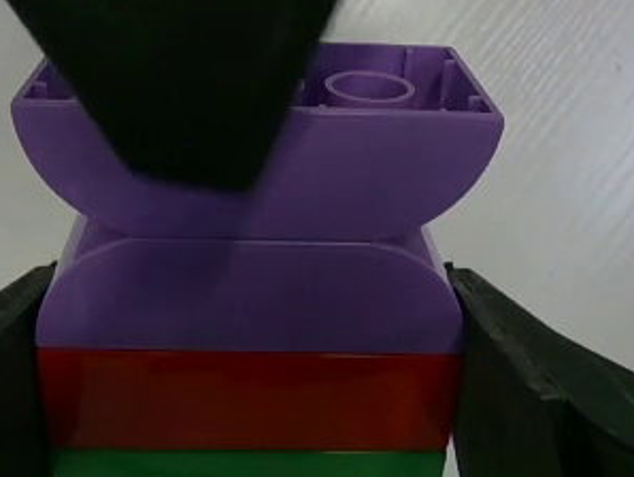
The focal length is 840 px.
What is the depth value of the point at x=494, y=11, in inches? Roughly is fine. approx. 10 inches
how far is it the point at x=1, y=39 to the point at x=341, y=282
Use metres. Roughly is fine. approx. 0.18 metres
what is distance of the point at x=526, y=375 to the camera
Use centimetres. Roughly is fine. approx. 10 centimetres
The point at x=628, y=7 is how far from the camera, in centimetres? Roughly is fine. approx. 25 centimetres
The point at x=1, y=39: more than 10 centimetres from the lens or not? yep
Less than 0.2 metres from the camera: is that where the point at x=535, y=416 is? yep
